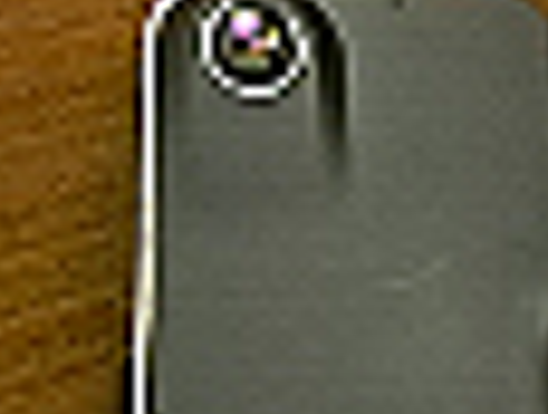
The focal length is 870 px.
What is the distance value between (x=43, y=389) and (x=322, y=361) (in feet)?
1.243

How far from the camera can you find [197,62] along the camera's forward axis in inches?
18.41

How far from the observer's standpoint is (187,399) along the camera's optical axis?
1.353 feet

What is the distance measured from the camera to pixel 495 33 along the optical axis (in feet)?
1.591

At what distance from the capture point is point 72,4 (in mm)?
790

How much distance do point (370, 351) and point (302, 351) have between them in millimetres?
32

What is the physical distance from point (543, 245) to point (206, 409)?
0.613 feet

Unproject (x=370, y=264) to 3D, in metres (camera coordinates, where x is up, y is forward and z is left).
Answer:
(-0.029, 0.435, -0.048)

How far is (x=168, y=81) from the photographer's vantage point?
465 mm

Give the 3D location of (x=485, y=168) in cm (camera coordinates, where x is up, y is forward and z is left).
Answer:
(2.1, 45.5, -11.2)

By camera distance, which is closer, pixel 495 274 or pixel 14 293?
pixel 495 274

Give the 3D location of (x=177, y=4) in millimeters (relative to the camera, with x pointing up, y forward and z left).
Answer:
(104, 478, 46)

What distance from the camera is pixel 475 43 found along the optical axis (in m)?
0.482

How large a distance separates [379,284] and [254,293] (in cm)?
6.1

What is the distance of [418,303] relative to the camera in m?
0.428

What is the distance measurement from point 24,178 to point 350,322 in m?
0.424

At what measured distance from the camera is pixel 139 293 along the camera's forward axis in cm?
42.9

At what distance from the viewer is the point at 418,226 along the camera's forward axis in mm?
442

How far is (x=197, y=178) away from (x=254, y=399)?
0.372 feet
